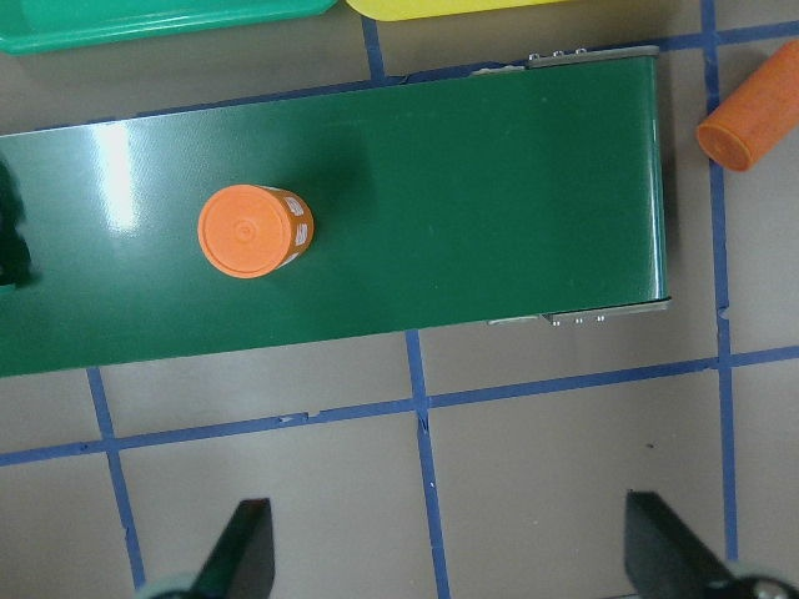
Query: How far ahead along the tool axis is the orange cylinder @ (758, 115) from the TCP? (in cm) Reply in plain English.
Result: Measured along the approach axis, the fingertips are short of the orange cylinder @ (758, 115) by 23.9 cm.
Query: In the eye-in-hand camera, how far vertically is the orange cylinder @ (758, 115) from the gripper's approach line? (in cm) Reply in plain English.
Result: Aligning the fingers with the orange cylinder @ (758, 115), as seen in the wrist camera, takes a vertical move of 15.3 cm up.
Query: left or right for the orange cylinder @ (758, 115)
Reply in plain English.
Result: Measured against the claw, the orange cylinder @ (758, 115) lies right.
